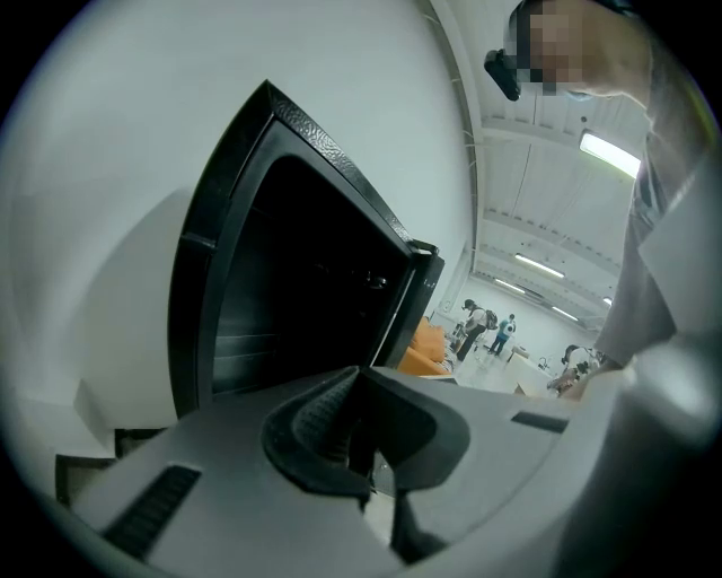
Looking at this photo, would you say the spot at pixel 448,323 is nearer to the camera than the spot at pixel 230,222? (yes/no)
no
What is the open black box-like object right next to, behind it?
A white wall
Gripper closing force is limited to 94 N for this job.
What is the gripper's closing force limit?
94 N
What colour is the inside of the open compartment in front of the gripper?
The inside is black.
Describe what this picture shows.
A fisheye view past a grey gripper shows an open black box-like compartment by a white wall, with a person close by on the right and other people farther back in a bright room.
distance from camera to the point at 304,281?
19.0 inches
